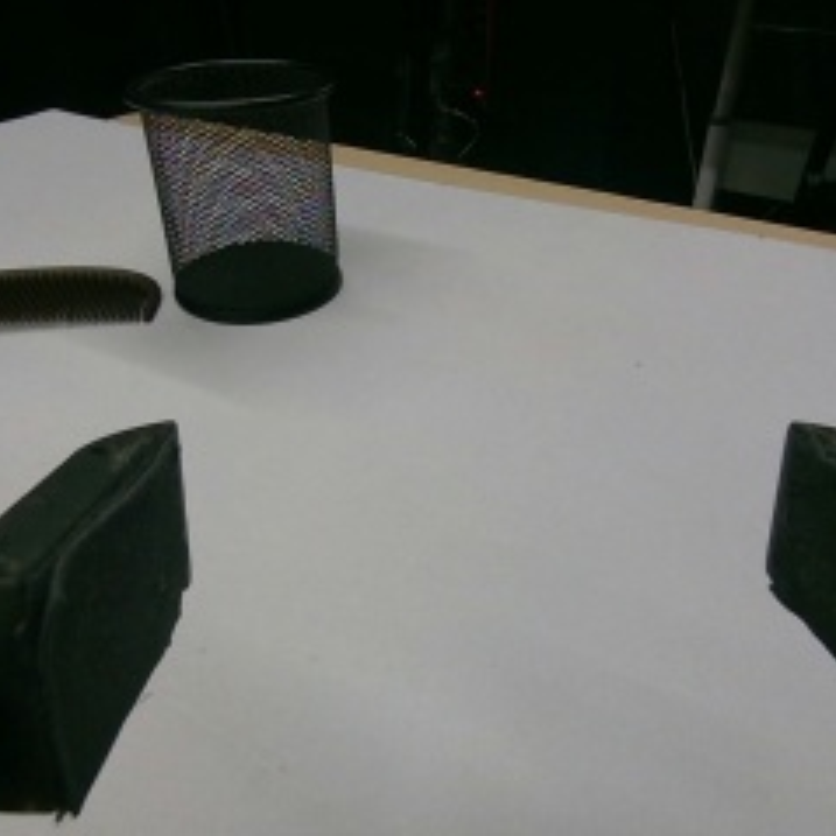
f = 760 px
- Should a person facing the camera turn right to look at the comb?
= yes
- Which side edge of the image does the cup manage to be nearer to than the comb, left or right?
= right
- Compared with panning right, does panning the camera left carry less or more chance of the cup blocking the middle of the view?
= more
